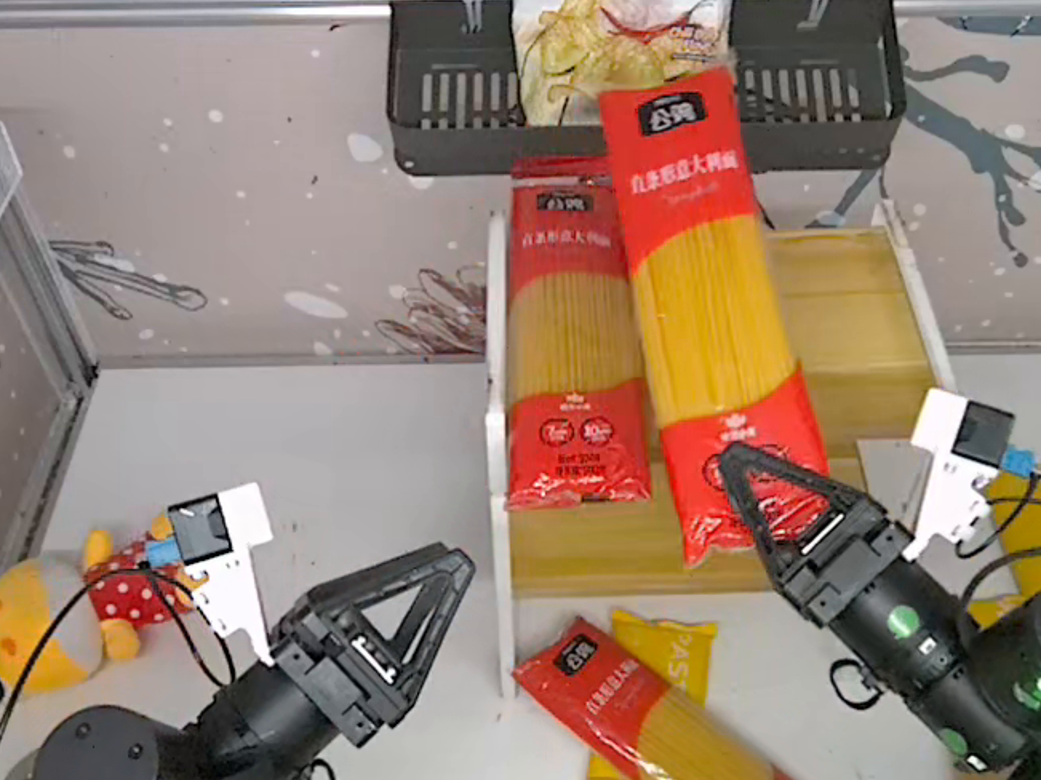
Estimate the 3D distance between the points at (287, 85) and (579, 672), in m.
0.58
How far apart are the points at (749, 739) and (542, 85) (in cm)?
54.8
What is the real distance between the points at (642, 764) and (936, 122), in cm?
64.4
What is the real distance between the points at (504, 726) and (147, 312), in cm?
60.6
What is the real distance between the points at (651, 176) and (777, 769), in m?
0.49
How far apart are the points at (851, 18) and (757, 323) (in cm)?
43.3
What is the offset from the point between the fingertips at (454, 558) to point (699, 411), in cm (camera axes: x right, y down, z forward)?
13.2, -7.9, 1.1
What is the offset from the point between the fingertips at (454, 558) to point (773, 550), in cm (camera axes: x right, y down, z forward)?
16.6, -0.6, -2.1
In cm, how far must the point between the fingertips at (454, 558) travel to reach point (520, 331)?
19.4
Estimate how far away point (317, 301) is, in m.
1.22
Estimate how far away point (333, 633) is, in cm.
54.8
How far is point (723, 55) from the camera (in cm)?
89.8
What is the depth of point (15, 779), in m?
0.89
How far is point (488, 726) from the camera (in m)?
0.96
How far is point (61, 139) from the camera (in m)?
1.08
